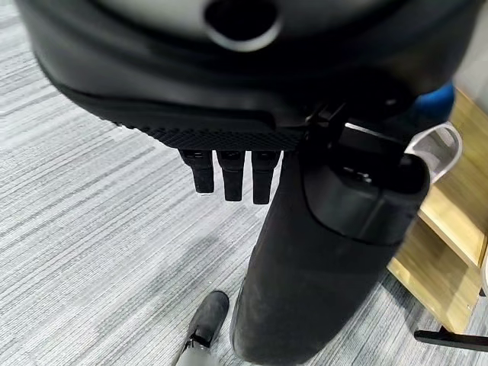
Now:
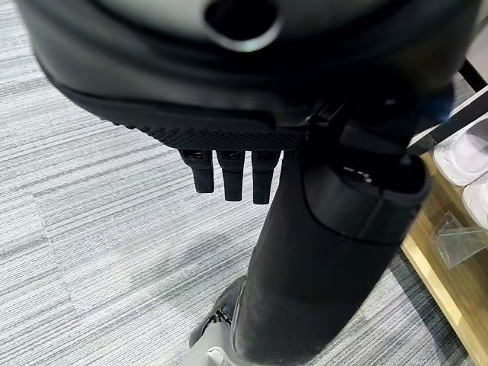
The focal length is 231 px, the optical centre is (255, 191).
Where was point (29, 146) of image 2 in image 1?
out of view
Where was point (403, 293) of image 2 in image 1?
hidden
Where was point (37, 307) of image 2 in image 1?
out of view
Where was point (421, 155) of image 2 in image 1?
hidden
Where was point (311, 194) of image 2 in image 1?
on the gripper
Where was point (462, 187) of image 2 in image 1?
hidden
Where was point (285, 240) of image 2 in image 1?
on the gripper
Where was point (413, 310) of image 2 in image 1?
hidden
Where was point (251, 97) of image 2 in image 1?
on the gripper
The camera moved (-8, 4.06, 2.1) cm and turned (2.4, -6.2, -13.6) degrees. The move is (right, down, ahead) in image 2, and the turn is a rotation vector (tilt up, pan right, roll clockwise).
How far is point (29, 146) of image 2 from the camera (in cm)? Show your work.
In image 1: out of view, so can't triangulate
Depth by eye ≈ 50.9 cm
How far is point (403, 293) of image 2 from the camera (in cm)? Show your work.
In image 1: hidden, so can't triangulate
Depth by eye ≈ 60.4 cm
